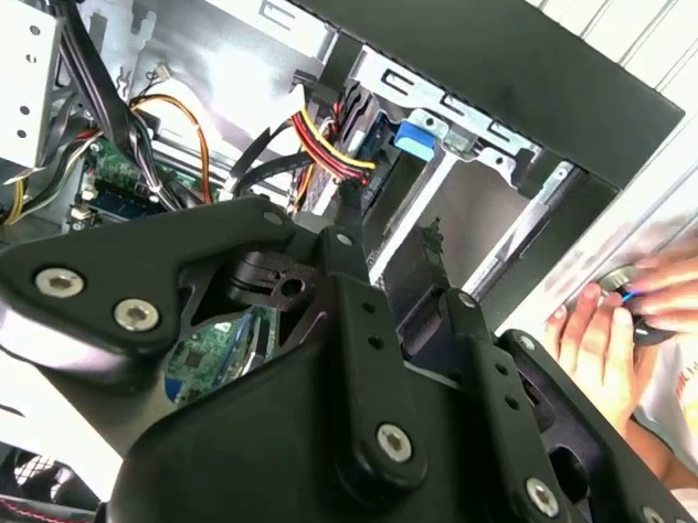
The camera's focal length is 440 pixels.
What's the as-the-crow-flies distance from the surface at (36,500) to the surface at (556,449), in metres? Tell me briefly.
About 0.379 m apart.
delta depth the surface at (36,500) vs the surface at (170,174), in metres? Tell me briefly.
by 0.045 m
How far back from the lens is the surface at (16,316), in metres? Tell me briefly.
About 0.059 m.
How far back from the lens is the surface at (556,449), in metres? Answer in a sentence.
That's 0.101 m.
